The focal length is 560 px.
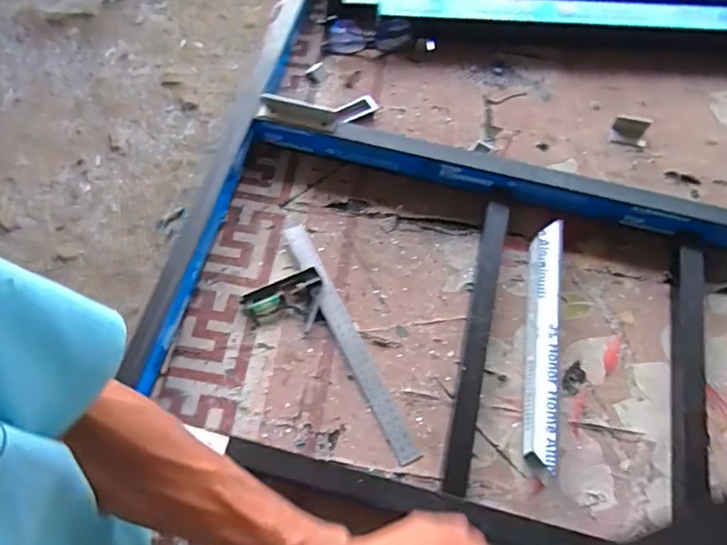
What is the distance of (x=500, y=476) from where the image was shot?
58.9 centimetres

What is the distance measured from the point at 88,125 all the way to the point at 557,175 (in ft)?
4.923

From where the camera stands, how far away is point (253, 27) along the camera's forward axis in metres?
1.887

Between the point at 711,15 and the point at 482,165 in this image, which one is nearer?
the point at 482,165

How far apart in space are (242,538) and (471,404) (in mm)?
303

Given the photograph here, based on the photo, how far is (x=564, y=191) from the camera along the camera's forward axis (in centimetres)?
70.5

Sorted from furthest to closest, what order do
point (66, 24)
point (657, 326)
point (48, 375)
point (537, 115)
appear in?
1. point (66, 24)
2. point (537, 115)
3. point (657, 326)
4. point (48, 375)

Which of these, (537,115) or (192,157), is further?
(192,157)

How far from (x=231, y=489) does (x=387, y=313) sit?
0.321m

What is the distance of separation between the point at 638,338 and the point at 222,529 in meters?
0.514

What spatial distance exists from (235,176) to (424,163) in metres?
0.237

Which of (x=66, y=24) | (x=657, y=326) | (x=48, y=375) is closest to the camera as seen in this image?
(x=48, y=375)

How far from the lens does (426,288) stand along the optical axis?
0.680 metres

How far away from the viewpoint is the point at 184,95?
1.729m

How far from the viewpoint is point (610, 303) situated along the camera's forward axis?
686 millimetres

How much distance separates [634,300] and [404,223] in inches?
11.34

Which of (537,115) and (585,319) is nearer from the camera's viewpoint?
(585,319)

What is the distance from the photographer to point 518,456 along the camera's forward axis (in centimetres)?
59.5

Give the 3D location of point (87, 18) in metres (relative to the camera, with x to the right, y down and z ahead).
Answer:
(-0.923, -0.848, 1.841)

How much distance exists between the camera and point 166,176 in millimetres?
1615

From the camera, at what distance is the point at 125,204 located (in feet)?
5.017

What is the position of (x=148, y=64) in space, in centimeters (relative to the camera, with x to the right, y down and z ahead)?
(-70.9, -68.7, 183.2)

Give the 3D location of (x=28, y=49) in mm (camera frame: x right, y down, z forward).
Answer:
(-1121, -748, 1833)
